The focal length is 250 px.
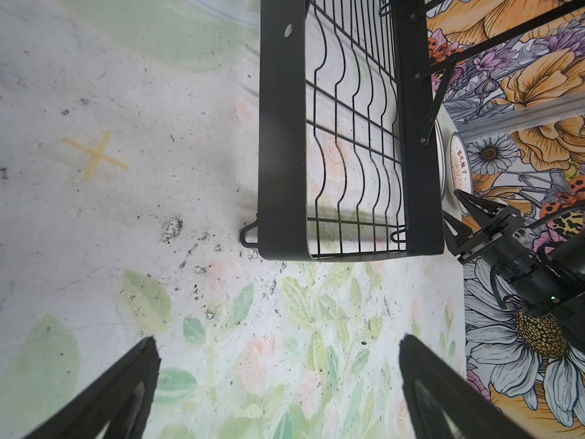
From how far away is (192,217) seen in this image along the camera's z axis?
0.18m

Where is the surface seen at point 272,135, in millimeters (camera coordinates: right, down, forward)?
(-15, -56, 175)

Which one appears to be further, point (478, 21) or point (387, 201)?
point (478, 21)

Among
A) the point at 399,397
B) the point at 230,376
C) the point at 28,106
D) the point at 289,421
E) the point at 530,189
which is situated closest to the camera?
the point at 28,106

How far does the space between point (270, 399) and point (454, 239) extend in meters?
0.42

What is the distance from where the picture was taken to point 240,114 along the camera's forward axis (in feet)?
0.69

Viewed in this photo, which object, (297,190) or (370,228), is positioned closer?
(297,190)

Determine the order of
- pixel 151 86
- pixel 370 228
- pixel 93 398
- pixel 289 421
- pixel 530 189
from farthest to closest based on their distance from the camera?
pixel 530 189, pixel 370 228, pixel 289 421, pixel 151 86, pixel 93 398

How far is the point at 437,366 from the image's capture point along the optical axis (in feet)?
0.27

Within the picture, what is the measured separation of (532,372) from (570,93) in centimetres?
63.3

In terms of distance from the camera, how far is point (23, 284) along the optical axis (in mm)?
116

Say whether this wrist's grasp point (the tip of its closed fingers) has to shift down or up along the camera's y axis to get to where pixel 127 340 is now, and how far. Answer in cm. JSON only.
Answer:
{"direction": "down", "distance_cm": 2.0}

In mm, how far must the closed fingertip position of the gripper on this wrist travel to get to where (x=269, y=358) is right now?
138

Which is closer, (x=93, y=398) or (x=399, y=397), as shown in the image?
(x=93, y=398)

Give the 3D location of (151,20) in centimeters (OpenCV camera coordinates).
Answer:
(-9.9, -13.0, 16.4)

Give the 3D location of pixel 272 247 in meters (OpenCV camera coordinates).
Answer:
(-0.014, 0.017, 0.169)

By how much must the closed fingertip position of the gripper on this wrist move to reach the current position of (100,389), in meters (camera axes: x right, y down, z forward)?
(-0.046, -0.005, -0.030)

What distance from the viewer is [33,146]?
0.393ft

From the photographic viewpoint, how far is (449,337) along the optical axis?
0.55 m

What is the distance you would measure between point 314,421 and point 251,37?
35.3 cm

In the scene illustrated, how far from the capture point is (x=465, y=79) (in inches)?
24.85

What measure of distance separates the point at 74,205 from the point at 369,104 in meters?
0.33

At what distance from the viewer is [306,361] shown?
247 millimetres

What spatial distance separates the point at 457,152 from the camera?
67.5cm

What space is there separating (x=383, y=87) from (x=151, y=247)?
1.193ft

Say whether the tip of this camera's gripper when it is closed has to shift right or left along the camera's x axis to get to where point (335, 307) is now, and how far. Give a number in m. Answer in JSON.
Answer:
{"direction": "right", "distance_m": 0.053}

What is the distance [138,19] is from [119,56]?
3.1cm
